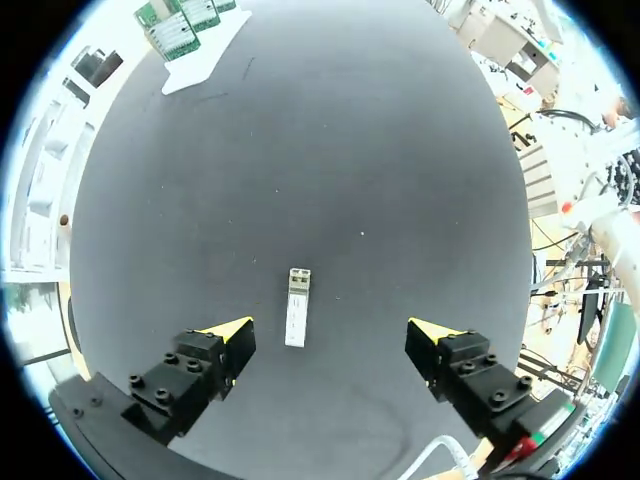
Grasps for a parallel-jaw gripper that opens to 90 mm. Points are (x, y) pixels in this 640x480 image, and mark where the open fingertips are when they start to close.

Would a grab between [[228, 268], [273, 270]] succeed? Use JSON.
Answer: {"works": false, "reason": "misses"}

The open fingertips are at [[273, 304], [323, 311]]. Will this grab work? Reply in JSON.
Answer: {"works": true}

